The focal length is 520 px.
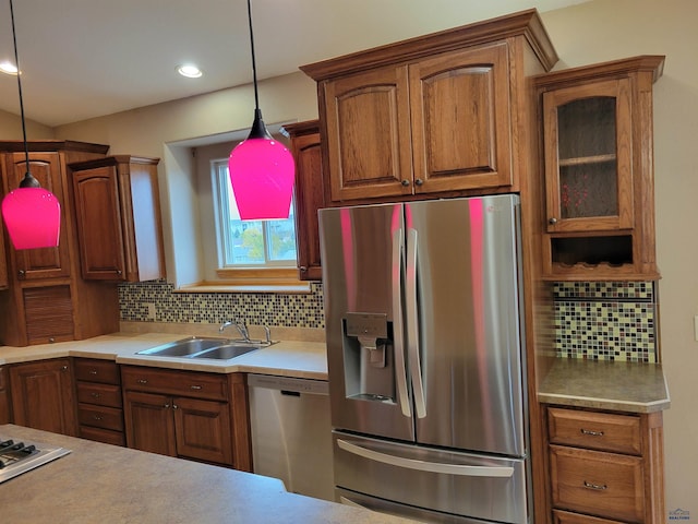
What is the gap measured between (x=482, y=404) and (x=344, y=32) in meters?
1.99

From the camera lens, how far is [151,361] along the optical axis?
315 cm

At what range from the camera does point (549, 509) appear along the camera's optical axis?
81.1 inches

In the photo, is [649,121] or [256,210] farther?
[649,121]

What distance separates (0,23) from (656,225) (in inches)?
142

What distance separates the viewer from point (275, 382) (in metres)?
2.78

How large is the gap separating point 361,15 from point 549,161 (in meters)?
1.18

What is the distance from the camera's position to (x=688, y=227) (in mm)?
2295

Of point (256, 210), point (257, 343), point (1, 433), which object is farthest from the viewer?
point (257, 343)

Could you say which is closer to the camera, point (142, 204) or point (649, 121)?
point (649, 121)

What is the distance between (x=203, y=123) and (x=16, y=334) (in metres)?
2.04

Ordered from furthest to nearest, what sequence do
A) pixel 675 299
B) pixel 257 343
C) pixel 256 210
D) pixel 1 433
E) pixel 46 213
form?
1. pixel 257 343
2. pixel 675 299
3. pixel 1 433
4. pixel 46 213
5. pixel 256 210

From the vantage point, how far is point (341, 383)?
7.66ft

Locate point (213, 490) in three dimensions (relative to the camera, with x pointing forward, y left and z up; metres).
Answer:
(1.42, 0.37, -0.63)

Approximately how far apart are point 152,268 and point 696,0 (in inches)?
139

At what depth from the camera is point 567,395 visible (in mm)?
2020

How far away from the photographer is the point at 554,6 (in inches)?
95.4

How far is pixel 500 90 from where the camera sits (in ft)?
6.45

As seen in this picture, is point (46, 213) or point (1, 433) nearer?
point (46, 213)

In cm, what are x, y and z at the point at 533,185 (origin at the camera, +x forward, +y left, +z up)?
(214, -77, 32)

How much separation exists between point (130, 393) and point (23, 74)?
7.39 feet

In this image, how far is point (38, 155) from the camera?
146 inches

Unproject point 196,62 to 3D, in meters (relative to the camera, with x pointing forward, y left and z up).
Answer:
(3.20, 0.94, 1.23)
